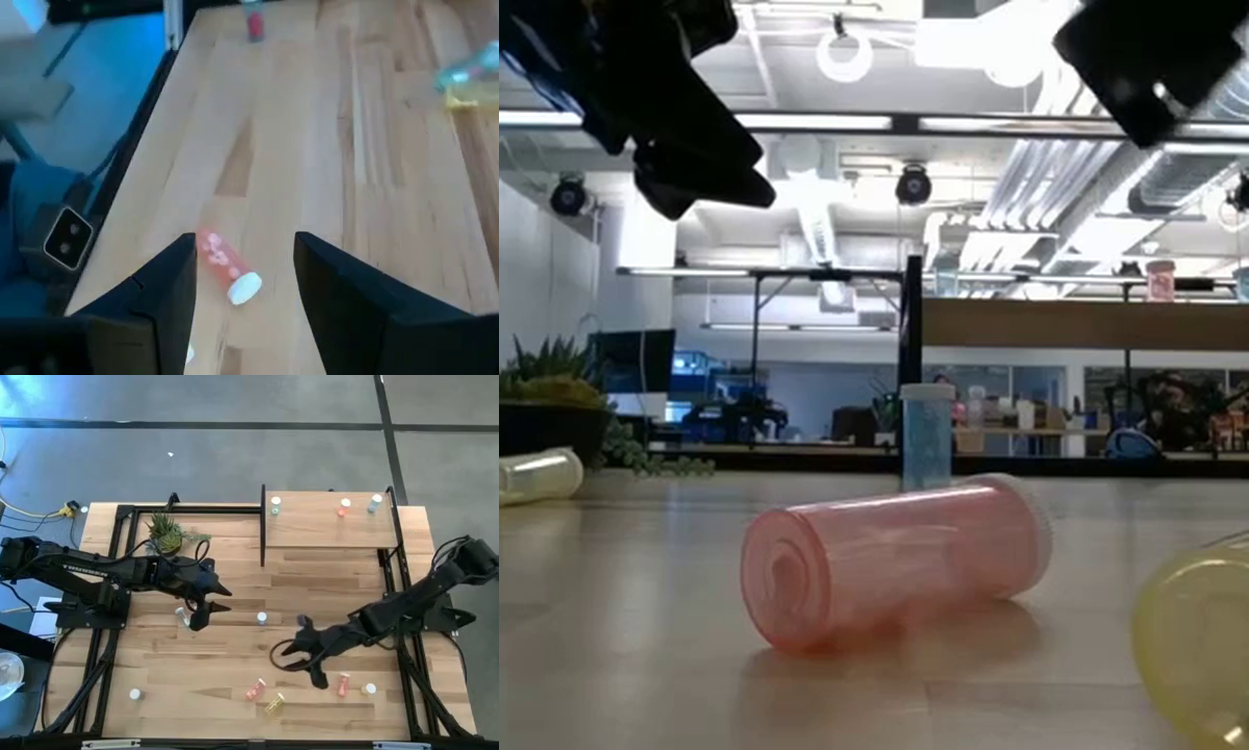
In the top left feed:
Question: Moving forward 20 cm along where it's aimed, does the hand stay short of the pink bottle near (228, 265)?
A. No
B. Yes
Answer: A

